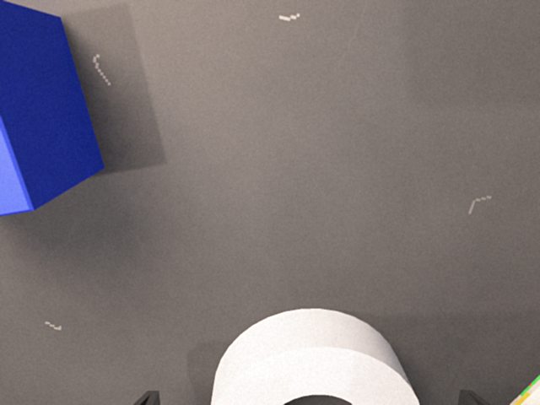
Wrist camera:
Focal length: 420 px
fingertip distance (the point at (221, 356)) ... 32 millimeters
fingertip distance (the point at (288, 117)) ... 79 millimeters
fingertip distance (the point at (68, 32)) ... 117 millimeters
